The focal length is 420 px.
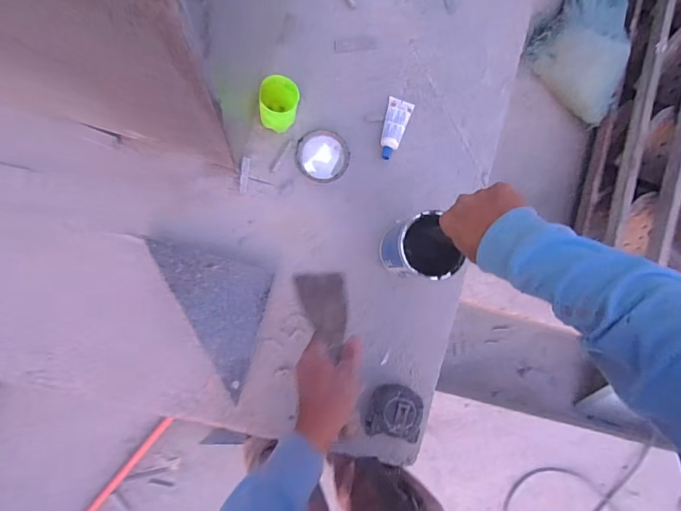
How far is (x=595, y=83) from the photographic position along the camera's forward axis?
153.9cm

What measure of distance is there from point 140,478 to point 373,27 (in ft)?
4.17

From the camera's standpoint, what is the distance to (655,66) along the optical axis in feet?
4.78

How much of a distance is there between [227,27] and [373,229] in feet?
1.29

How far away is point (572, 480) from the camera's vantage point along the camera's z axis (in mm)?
1349

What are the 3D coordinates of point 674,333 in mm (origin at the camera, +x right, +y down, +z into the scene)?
(227, 53, 283)

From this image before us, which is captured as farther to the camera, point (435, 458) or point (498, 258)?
point (435, 458)

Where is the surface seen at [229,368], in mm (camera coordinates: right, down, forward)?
(-171, 174, 641)

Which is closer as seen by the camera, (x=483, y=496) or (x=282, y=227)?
(x=282, y=227)

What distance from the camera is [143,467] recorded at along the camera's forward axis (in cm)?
116.8

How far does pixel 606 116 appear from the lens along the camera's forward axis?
157.5 centimetres

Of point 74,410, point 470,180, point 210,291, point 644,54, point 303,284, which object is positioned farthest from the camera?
point 644,54

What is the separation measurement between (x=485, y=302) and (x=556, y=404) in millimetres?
536

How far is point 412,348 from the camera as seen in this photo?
0.71m

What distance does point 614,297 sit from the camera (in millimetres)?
316

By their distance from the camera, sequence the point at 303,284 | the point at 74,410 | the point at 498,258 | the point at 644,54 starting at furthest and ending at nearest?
1. the point at 644,54
2. the point at 74,410
3. the point at 303,284
4. the point at 498,258

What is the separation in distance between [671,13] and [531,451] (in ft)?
5.24

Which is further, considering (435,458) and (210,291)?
(435,458)

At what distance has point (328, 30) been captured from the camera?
2.360 ft

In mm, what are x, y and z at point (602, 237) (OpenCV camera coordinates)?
(892, -63, 1417)

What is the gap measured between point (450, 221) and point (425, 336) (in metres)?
0.30

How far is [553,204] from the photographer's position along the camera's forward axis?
1652mm

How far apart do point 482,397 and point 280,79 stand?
137.7cm
